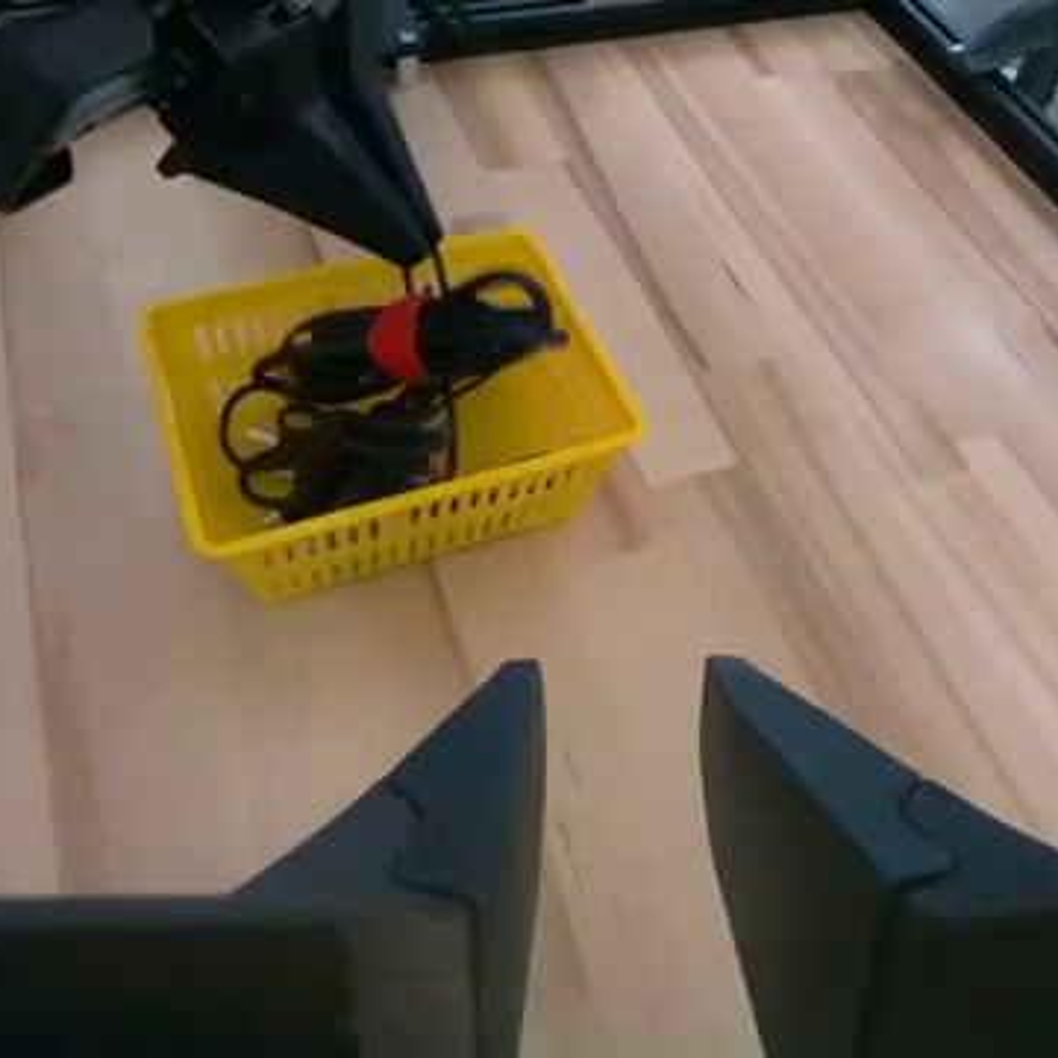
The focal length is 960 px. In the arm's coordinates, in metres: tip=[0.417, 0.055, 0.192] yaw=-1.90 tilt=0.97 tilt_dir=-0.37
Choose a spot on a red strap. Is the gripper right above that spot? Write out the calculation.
Red strap: at (392, 333)
Spot straight below the gripper: (532, 998)
Error right in the image ≈ -0.051 m
Error up in the image ≈ 0.187 m
Image right, in the arm's axes = (cos(yaw), sin(yaw)) = (cos(-1.90), sin(-1.90)) = (-0.323, -0.946)
Image up, in the arm's axes = (-sin(yaw), cos(yaw)) = (0.946, -0.323)
Move = error right × image right + error up × image up = -0.051 × (-0.323, -0.946) + 0.187 × (0.946, -0.323) = (0.193, -0.012) m
New position = tip + move = (0.417, 0.055) + (0.193, -0.012) = (0.610, 0.043) m
Distance to move = √(0.193² + (-0.012)²) = 0.193 m
Lined up (within 0.02 m)? 0.193 ≥ 0.02, so no
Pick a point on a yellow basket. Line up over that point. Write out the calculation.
Yellow basket: at (551, 421)
Spot straight below the gripper: (532, 998)
Error right in the image ≈ 0.005 m
Error up in the image ≈ 0.201 m
Image right, in the arm's axes = (cos(yaw), sin(yaw)) = (cos(-1.90), sin(-1.90)) = (-0.323, -0.946)
Image up, in the arm's axes = (-sin(yaw), cos(yaw)) = (0.946, -0.323)
Move = error right × image right + error up × image up = 0.005 × (-0.323, -0.946) + 0.201 × (0.946, -0.323) = (0.189, -0.070) m
New position = tip + move = (0.417, 0.055) + (0.189, -0.070) = (0.606, -0.015) m
Distance to move = √(0.189² + (-0.070)²) = 0.202 m
Lined up before moving (within 0.02 m)? 0.202 ≥ 0.02, so no
